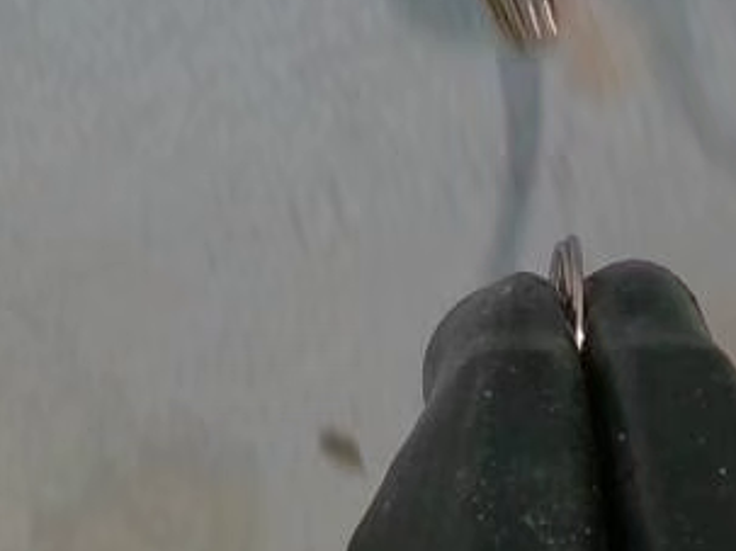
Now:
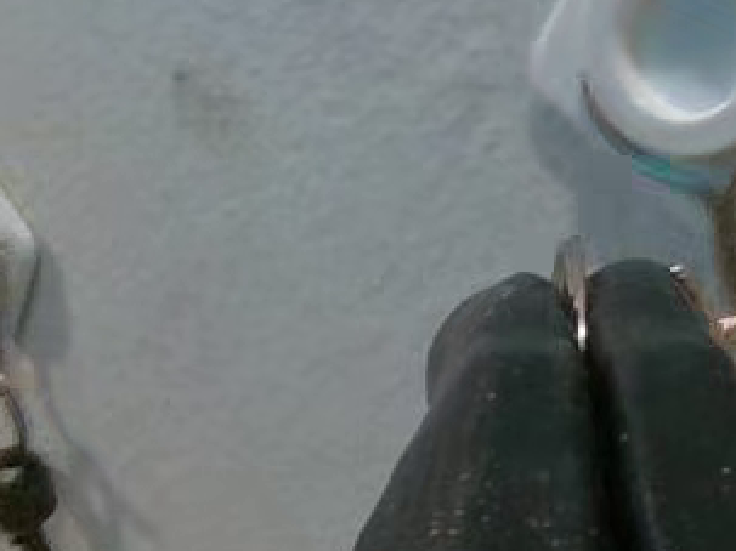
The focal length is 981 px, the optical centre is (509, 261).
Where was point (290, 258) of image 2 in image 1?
[53, 19]
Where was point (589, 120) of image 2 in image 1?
out of view
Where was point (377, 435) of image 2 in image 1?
[160, 214]
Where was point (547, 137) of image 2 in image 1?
out of view
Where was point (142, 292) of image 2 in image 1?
out of view
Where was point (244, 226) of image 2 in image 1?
out of view
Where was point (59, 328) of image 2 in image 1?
out of view
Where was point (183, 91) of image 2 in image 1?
out of view
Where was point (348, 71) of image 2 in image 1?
out of view
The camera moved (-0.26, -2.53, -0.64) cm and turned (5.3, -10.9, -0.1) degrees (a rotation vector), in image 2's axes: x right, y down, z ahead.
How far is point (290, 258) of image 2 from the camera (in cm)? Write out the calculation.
In image 1: (53, 19)
Lens distortion: small
Corrected for the turn = (53, 19) rotated by (-5.3, 10.9, 0.1) degrees = (270, 125)
Parallax in y = 125 − 258 = -133 px
Pixels from centre = 125 − 261 = -136 px
Depth = (focal length × move down − pixels from centre × move ahead) ÷ parallax = (981 × (-2.53) − (-136) × (-0.64)) ÷ (-133) = (-2481.93 − 87.04) ÷ (-133) = -2568.97 ÷ (-133) = 19.3 cm
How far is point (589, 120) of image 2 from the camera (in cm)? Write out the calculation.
In image 1: out of view, so can't triangulate
Estimated depth ≈ 13.7 cm
